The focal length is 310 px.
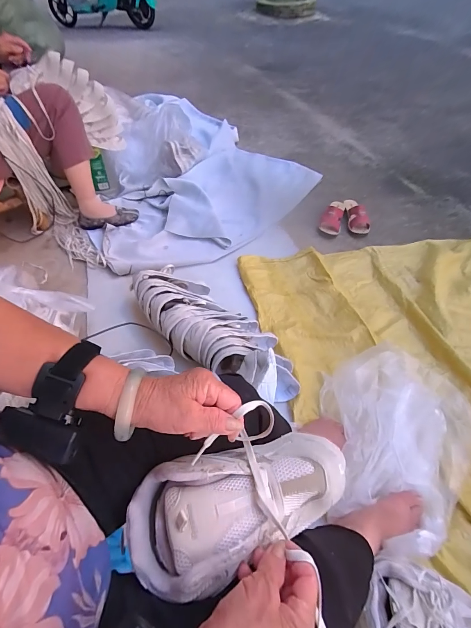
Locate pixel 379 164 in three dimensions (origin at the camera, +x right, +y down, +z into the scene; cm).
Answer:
(76.9, -79.7, 163.7)

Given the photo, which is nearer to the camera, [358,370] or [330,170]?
[358,370]

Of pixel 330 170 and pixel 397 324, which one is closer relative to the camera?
pixel 397 324

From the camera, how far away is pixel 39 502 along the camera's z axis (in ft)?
0.847

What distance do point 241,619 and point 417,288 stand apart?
106.7cm

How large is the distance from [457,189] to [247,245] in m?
1.259

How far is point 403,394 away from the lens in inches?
27.27

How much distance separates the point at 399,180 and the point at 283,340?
1.272 m

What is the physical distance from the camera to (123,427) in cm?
26.7

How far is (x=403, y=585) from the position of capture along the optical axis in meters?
0.509

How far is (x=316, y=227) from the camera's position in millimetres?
1264

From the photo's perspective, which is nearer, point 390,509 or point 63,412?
point 63,412

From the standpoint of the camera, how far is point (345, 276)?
3.554 feet

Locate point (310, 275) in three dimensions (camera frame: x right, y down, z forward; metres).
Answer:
(0.258, -0.133, 1.056)

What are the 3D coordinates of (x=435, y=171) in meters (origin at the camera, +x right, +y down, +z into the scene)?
(1.098, -0.782, 1.684)

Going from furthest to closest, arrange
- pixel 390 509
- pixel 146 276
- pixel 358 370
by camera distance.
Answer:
pixel 146 276 > pixel 358 370 > pixel 390 509

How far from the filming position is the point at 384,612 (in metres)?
0.497

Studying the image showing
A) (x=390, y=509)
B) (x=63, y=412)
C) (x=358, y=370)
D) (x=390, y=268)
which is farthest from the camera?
(x=390, y=268)

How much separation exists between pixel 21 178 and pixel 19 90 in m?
0.274

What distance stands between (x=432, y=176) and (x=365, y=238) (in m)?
0.794

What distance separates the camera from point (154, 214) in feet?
4.206

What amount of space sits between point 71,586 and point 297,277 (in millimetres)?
946

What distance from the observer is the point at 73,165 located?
1069 millimetres
